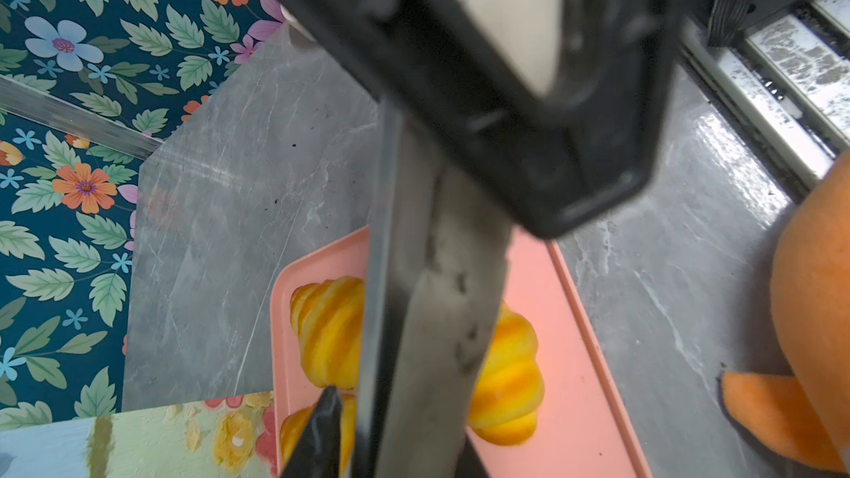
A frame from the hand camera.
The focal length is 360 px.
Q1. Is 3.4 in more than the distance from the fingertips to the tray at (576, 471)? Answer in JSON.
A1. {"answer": false}

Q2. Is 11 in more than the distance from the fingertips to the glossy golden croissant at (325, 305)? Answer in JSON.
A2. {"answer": true}

